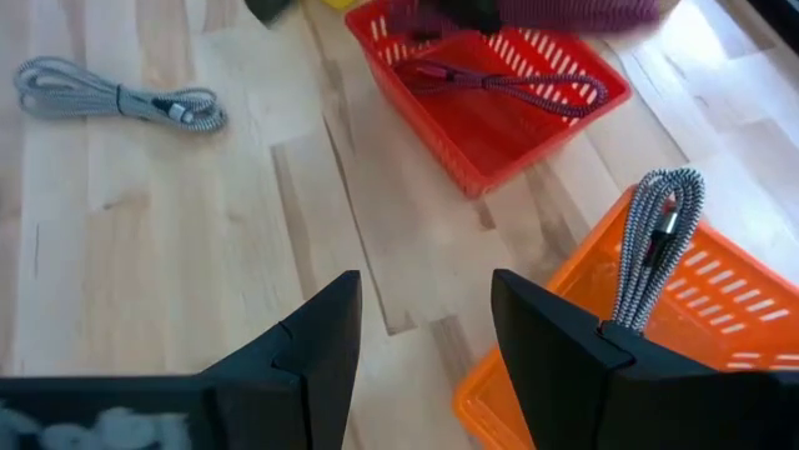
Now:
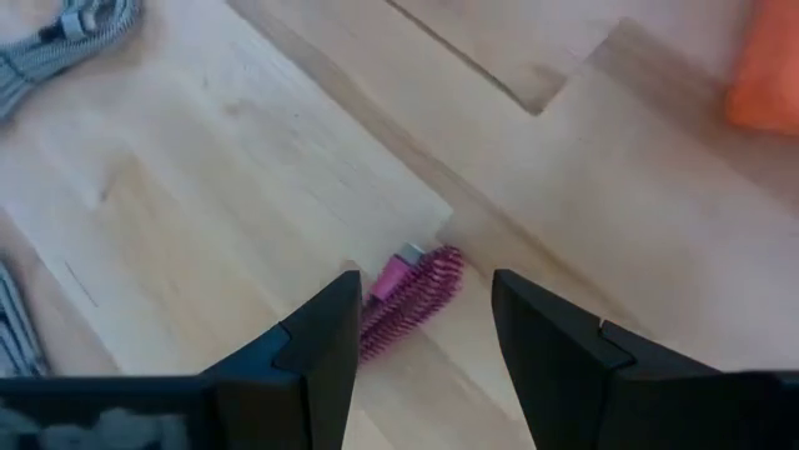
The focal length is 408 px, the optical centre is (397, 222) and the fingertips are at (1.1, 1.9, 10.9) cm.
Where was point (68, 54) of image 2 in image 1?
[159, 117]
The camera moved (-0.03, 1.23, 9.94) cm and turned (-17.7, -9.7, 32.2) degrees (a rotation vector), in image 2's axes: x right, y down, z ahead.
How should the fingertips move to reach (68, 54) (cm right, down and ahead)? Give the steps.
Same point in image 1: (159, 117)
Lens distortion: small
Without the rotation = (159, 117) rotated by (17.7, 9.7, -32.2) degrees = (175, 122)
Parallax in x = 175 - 68 = 107 px
Pixels from centre = 175 - 397 = -222 px
Depth = (focal length * move right - pixels from centre * move ahead) / parallax = (408 * (-0.03) - (-222) * 9.94) / 107 = (-12.24 - (-2206.68)) / 107 = 2194.44 / 107 = 20.5 cm
Right of the camera ≈ -16.8 cm
Down from the camera ≈ -8.6 cm
Offset = (right, down, depth) - fingertips = (-16.8, -8.6, 20.5) - (1.1, 1.9, 10.9) = (-17.9, -10.5, 9.6) cm
Would closing now pinch that exact spot? no
